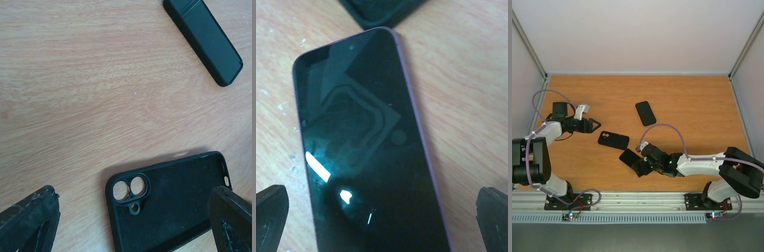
**gripper axis vs the half-cropped case at (177, 202): inside 4.4 cm? Write 1 for yes and 0 for no.**
0

**Distance the end effector must still advance to draw level with the half-cropped case at (177, 202)?**
8.0 cm.

